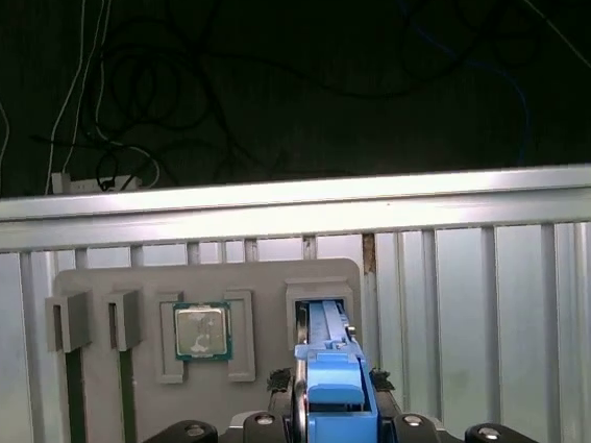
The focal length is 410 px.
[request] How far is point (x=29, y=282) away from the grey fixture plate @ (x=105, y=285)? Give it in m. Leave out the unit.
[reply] 0.060
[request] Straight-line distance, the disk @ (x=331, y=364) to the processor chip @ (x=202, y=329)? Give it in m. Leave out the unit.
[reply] 0.154
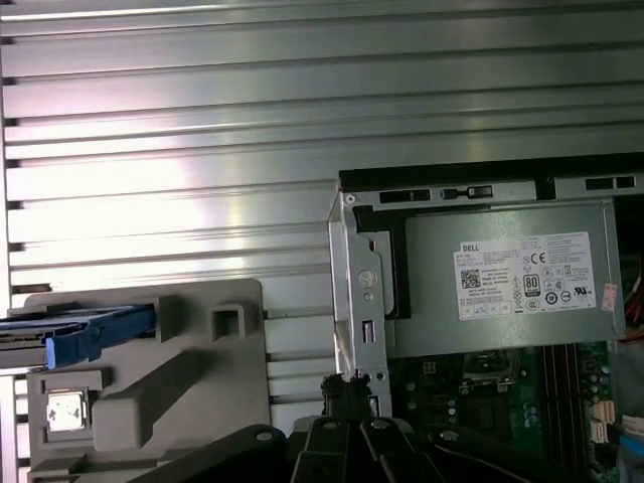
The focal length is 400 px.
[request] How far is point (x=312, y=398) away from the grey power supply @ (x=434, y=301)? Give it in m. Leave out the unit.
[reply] 0.201
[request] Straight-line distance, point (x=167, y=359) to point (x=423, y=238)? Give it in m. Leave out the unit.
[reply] 0.267
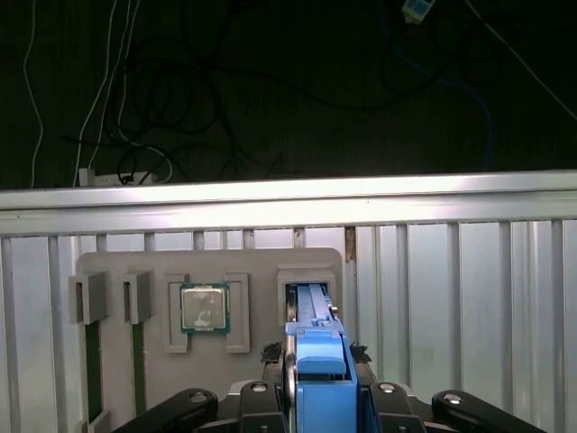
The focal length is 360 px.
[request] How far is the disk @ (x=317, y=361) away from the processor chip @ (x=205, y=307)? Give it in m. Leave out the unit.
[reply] 0.161
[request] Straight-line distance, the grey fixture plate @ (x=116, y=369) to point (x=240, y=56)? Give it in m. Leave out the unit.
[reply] 1.027
